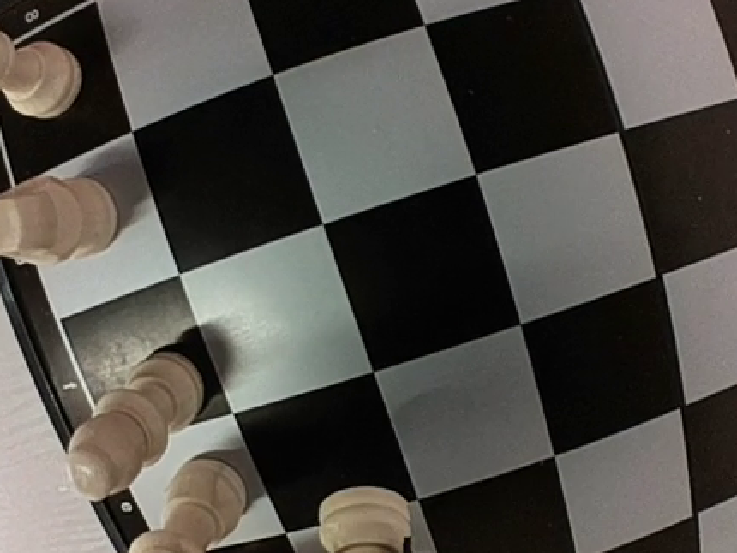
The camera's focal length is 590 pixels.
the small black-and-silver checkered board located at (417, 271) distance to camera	11.6 cm
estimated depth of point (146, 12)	11.0 cm
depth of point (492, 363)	11.9 cm
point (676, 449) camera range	12.1 cm
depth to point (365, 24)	11.0 cm
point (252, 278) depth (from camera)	11.7 cm
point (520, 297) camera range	11.6 cm
